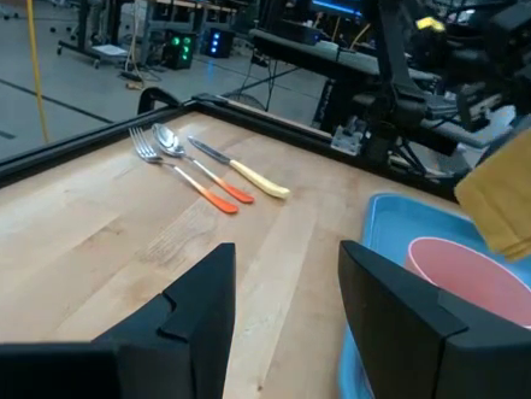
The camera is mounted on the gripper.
Test item: indicate whether the pink cup is located left or right of the gripper. Answer in a sentence.
Relative to my fingers, the pink cup is on my right.
So how far away from us is the knife in this picture? A rough figure will do. Answer in a sentence.
The distance between the lens and the knife is 53 cm.
how much further does the gripper need to advance to be level with the pink cup
A rough figure will do. Answer in a sentence.
Only counting the approach direction, the pink cup is forward of the fingertip plane by 14 cm.
I want to point straight at the pink cup. In my camera view, up or down? Answer in a sentence.
In the camera picture, the jaws need to travel toward the pink cup by going down.
